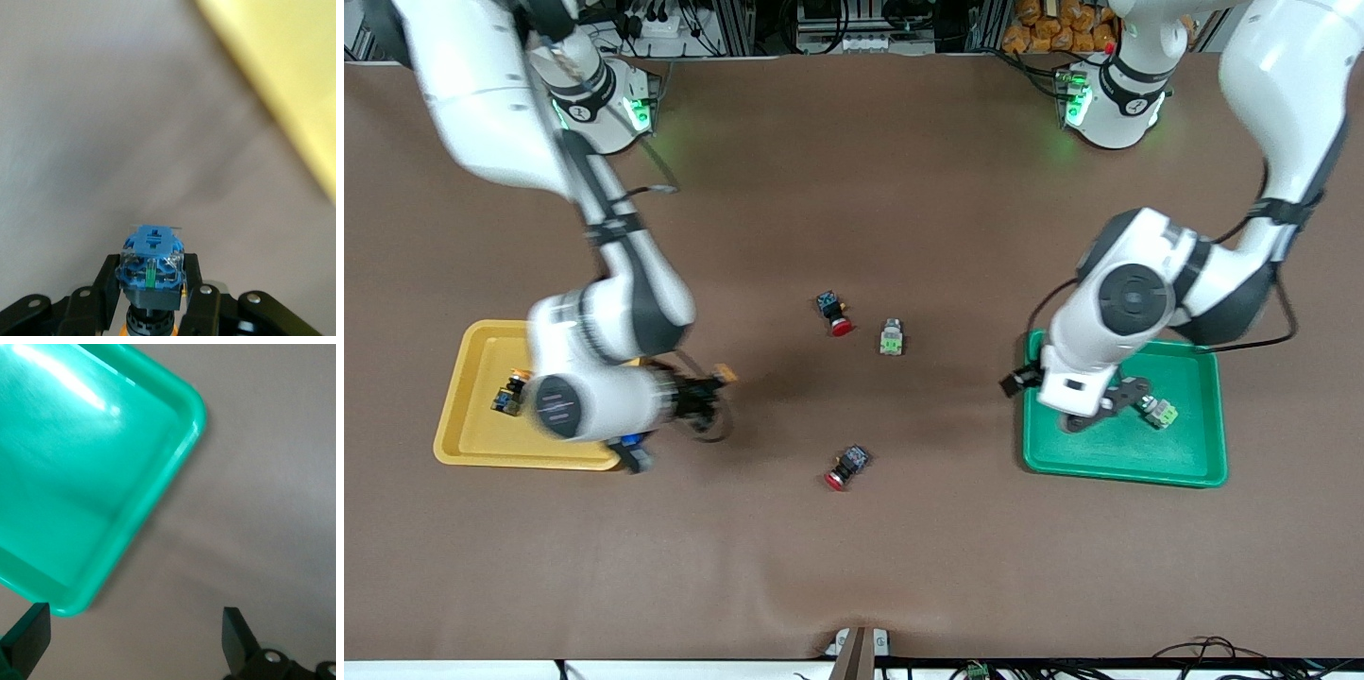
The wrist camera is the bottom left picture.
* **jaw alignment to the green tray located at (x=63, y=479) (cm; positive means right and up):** -8.0, 8.3
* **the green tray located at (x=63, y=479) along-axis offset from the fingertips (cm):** 13.0
